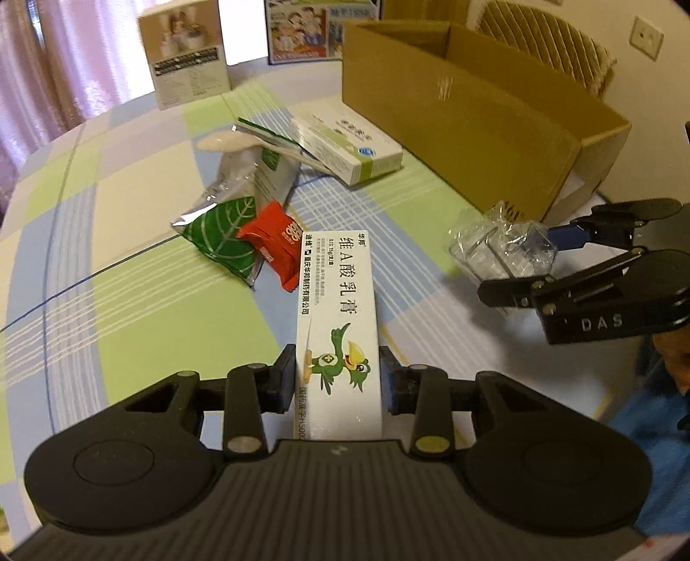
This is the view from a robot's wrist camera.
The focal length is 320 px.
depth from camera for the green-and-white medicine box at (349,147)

~30.1 centimetres.

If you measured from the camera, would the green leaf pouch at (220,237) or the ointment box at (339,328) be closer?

The ointment box.

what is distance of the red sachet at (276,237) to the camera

~23.3 centimetres.

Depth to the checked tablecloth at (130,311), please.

~22.4 centimetres.

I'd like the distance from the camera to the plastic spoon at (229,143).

~26.2 centimetres.

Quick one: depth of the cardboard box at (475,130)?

~24.7 centimetres.

